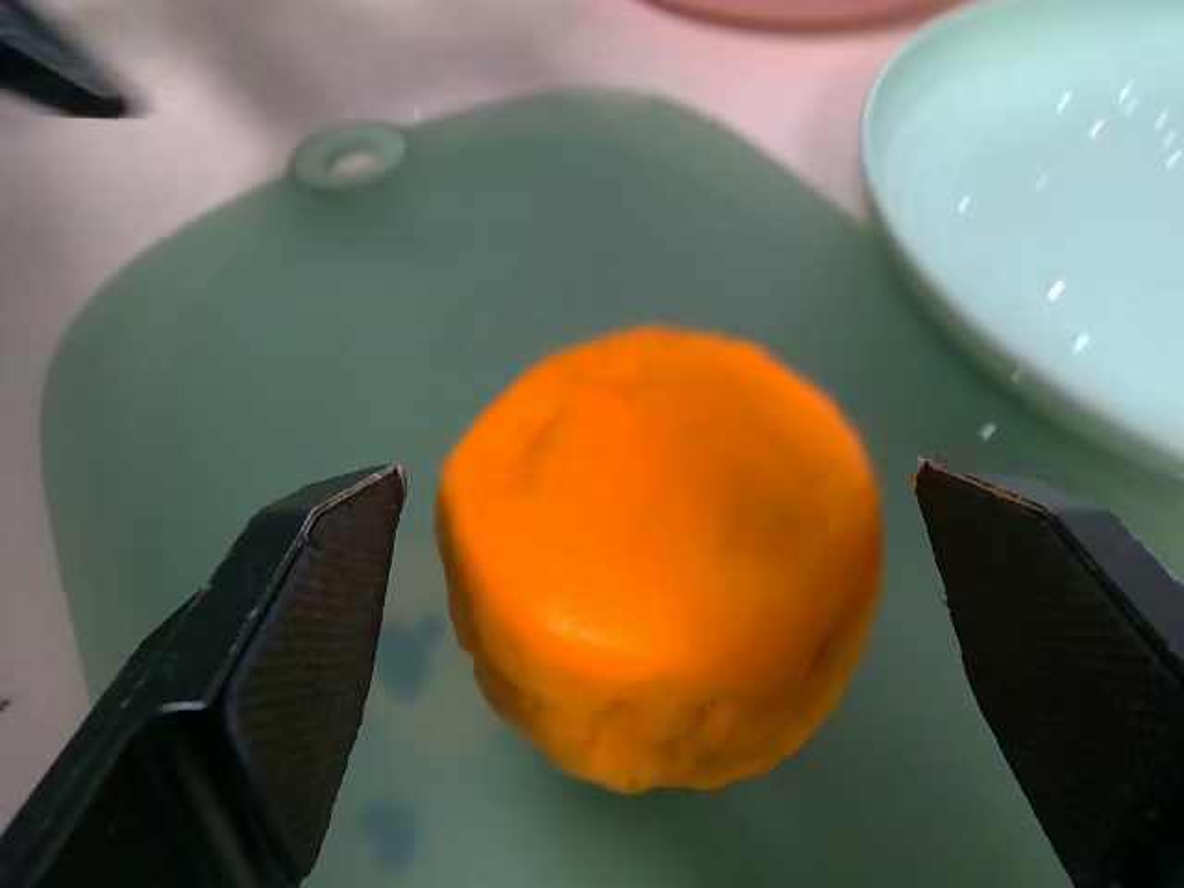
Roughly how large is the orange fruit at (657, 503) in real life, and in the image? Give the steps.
Real size ≈ 5.9 cm
Edges: (646, 328), (676, 786)
Size in pixels = √((676 - 646)² + (786 - 328)²) = 459 px
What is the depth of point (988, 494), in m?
0.082
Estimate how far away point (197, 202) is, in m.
0.214
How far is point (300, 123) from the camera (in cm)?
23.3
